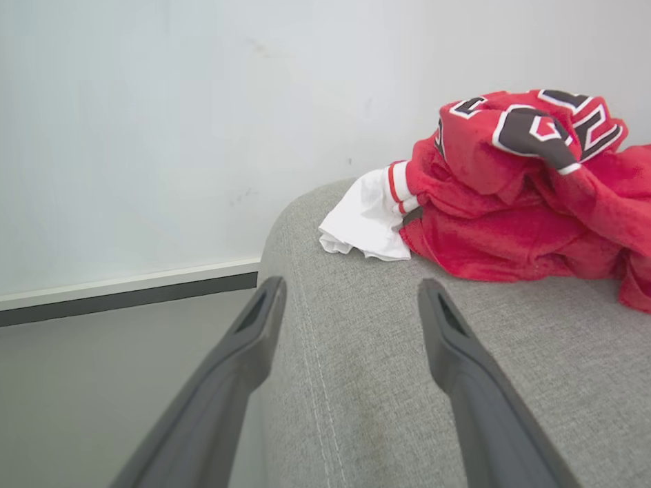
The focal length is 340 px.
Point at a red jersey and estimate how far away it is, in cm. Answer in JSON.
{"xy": [536, 199], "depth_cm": 17.5}
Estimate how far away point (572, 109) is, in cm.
16.3
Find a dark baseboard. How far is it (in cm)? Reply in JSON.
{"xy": [81, 305], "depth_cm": 60.9}
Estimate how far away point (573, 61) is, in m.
0.558
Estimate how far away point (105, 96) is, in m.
0.431
